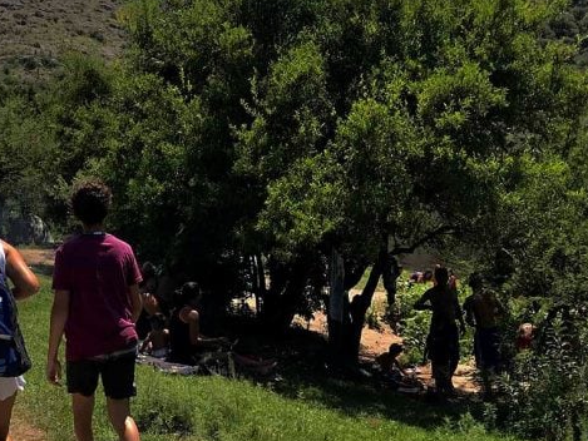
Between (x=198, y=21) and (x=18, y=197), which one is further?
(x=18, y=197)

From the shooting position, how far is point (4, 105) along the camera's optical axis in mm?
39126

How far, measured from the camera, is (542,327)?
10.2 meters

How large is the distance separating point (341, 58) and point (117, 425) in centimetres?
938

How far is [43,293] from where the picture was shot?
1581cm

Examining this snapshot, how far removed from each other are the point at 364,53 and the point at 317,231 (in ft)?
12.8

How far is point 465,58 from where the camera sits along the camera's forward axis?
11.1 m

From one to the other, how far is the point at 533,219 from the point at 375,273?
3222 millimetres

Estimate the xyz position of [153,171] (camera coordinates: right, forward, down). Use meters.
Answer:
(-2.49, 12.50, -0.88)

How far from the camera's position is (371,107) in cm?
1007

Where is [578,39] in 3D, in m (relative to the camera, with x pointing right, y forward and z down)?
(4.86, 12.90, -3.11)

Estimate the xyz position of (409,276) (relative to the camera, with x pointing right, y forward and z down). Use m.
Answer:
(4.64, 29.44, 2.27)

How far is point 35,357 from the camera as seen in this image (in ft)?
29.7

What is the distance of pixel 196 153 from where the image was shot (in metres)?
12.1

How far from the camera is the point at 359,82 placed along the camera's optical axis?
12.0 meters

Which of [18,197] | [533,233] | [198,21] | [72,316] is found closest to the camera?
[72,316]

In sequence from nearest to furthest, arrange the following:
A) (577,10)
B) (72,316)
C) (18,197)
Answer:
(72,316)
(18,197)
(577,10)

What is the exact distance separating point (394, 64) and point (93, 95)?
1579cm

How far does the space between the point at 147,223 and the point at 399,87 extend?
200 inches

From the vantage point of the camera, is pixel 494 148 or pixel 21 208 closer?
pixel 494 148

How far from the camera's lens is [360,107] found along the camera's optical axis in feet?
33.5

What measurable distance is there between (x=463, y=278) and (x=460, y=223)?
118 cm

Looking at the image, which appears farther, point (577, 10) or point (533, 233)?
point (577, 10)
